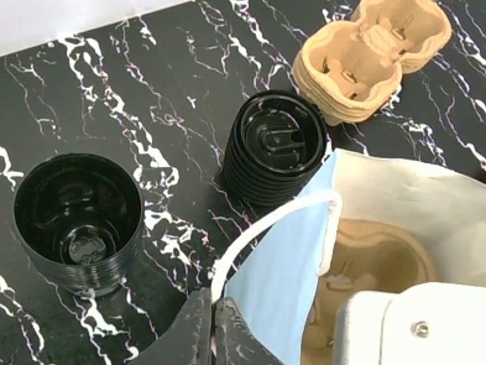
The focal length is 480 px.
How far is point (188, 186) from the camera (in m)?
0.514
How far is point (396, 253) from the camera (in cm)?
32.1
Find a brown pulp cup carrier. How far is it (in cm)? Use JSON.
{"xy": [349, 67], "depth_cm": 56.7}
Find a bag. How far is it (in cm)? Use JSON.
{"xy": [481, 238], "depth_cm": 27.4}
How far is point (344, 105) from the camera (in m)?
0.506
